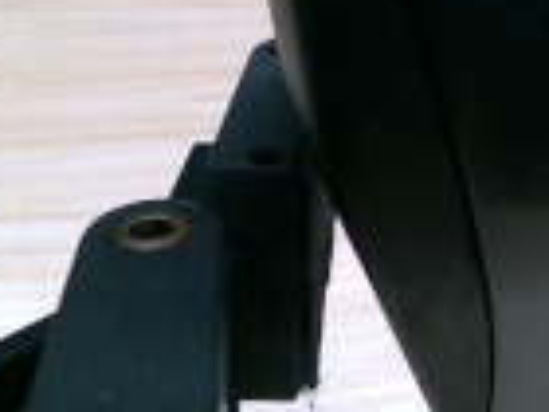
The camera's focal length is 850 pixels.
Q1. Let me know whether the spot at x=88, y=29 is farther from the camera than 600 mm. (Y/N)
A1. N.

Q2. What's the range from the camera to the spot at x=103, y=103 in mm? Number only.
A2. 347

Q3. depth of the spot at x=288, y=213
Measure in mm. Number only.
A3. 81

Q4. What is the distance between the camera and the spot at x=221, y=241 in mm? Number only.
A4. 75

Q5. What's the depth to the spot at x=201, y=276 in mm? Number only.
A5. 71

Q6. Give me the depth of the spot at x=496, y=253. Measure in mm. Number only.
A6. 75

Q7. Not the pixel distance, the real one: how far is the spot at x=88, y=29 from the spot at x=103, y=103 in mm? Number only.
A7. 48

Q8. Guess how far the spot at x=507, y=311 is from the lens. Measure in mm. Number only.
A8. 79

